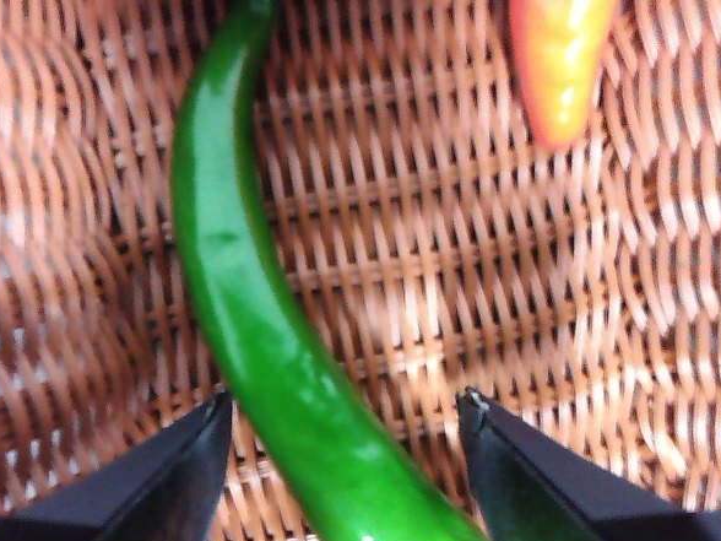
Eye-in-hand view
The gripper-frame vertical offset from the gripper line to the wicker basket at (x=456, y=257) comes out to 3 cm up.
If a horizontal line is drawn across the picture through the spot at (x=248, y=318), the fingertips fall below it.
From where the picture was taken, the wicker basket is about 15 cm away.
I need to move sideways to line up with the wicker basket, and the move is 3 cm to the right.
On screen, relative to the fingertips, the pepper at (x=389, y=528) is lower.
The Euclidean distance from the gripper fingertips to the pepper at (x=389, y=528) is 2 cm.
